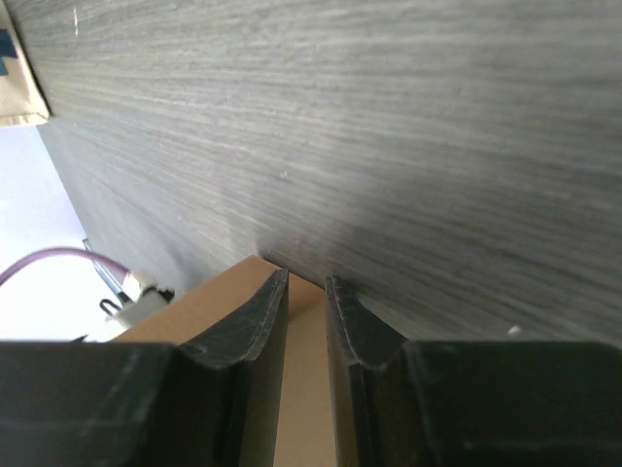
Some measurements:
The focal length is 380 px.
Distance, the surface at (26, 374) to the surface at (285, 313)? The surface at (26, 374) and the surface at (285, 313) are 9.7 cm apart.
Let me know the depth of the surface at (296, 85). The distance from the camera to the surface at (296, 85) comes out to 12.3 cm.
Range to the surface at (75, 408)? The z-distance from the camera to the surface at (75, 408) is 3.1 cm.
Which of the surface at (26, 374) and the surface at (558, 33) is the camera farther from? Of the two, the surface at (26, 374) and the surface at (558, 33), the farther is the surface at (558, 33).
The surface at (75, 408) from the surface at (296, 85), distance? In the real scene, the surface at (75, 408) and the surface at (296, 85) are separated by 11.2 cm, point to point.
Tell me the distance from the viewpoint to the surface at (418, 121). Relative to the camera, the surface at (418, 121) sits at a depth of 9.6 cm.
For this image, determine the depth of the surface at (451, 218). Looking through the camera, the surface at (451, 218) is about 10.1 cm away.
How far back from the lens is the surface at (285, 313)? The surface at (285, 313) is at a depth of 12.7 cm.
